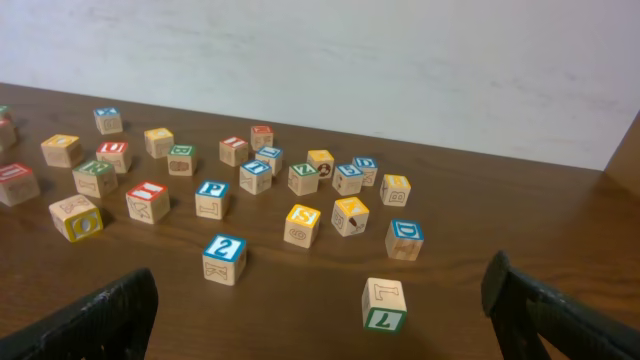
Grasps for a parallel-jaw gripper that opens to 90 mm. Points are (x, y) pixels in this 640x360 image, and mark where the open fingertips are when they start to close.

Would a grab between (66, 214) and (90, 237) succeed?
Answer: Yes

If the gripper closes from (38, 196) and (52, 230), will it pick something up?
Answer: No

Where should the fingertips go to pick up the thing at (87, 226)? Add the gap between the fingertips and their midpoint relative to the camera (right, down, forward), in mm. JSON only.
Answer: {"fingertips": [[36, 234], [116, 215]], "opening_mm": 66, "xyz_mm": [-236, 46, 319]}

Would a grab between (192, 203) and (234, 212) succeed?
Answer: Yes

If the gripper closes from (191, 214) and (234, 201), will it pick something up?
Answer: Yes

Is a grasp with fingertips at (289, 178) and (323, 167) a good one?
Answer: No

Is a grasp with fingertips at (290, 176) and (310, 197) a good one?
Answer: Yes

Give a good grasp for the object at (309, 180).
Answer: [[280, 182], [325, 188]]

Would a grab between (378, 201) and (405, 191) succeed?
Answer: Yes

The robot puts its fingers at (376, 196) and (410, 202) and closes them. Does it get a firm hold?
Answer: Yes

